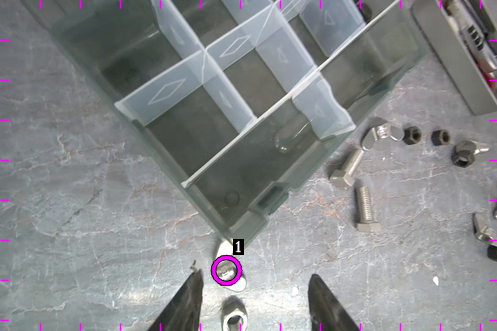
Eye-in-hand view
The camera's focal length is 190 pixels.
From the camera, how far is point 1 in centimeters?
18.3
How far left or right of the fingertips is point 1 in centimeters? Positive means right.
-2.5
